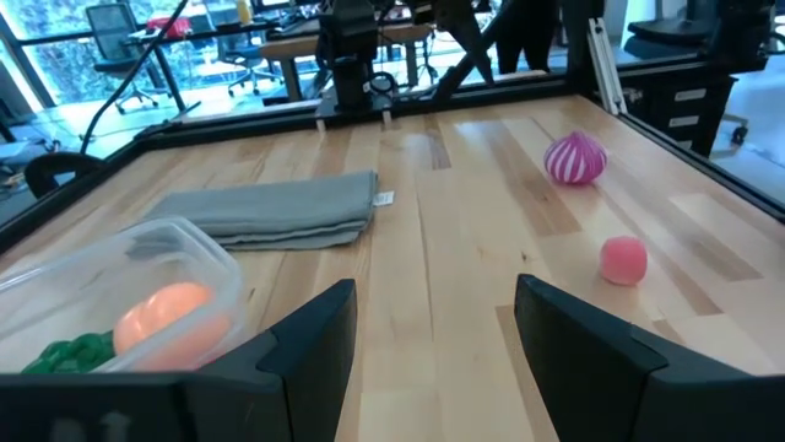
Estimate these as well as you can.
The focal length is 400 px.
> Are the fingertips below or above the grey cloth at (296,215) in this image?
Below
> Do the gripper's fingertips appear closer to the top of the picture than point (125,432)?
Yes
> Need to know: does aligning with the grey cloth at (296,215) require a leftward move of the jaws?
Yes
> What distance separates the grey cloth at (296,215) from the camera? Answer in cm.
Approx. 38.9 centimeters
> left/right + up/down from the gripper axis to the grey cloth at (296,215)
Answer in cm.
10.9 centimeters to the left / 6.8 centimeters down
